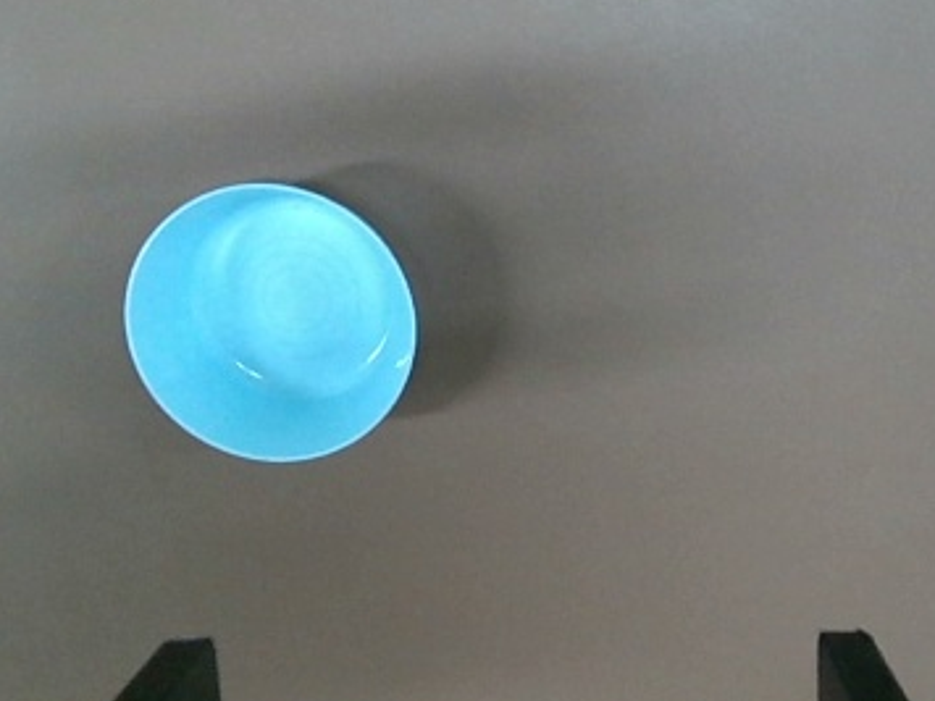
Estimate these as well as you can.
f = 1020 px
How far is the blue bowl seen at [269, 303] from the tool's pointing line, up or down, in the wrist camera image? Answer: 1.6 cm up
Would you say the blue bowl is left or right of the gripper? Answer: left
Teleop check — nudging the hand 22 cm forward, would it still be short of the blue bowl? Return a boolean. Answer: true
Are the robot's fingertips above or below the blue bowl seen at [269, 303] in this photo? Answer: below
